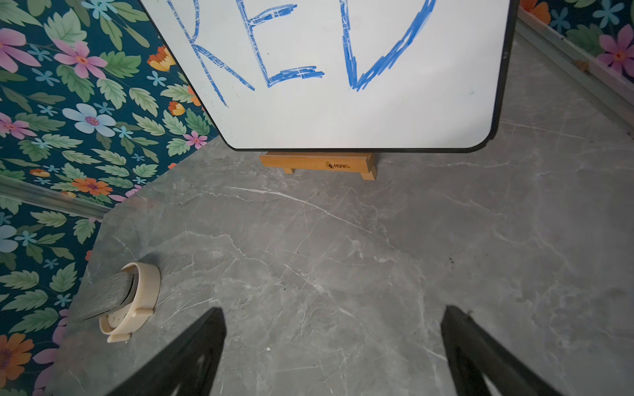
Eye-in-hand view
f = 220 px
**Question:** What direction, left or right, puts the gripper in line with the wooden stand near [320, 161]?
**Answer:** left

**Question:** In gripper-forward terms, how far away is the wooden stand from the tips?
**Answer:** 234 mm

